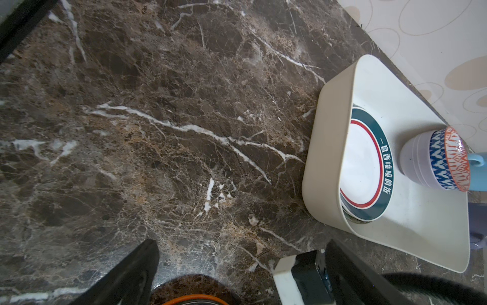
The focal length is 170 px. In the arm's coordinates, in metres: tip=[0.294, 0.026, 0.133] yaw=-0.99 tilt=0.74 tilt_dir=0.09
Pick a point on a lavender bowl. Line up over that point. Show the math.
Lavender bowl: at (413, 163)
Where the gripper would land: (198, 214)
Gap right in the picture ~ 0.418 m
Gap up in the picture ~ 0.070 m
Picture right, in the arm's axes = (cos(yaw), sin(yaw)) = (cos(-0.99), sin(-0.99)) = (0.549, -0.836)
Picture up, in the arm's axes = (-sin(yaw), cos(yaw)) = (0.836, 0.549)
Move = gap right * picture right + gap up * picture up = 0.418 * (0.549, -0.836) + 0.070 * (0.836, 0.549) = (0.288, -0.311) m
Goal = tip + move = (0.294, 0.026) + (0.288, -0.311) = (0.582, -0.285) m
Length of the move = sqrt(0.288**2 + (-0.311)**2) = 0.424 m
Already lined up (within 0.02 m)? 0.424 >= 0.02, so no
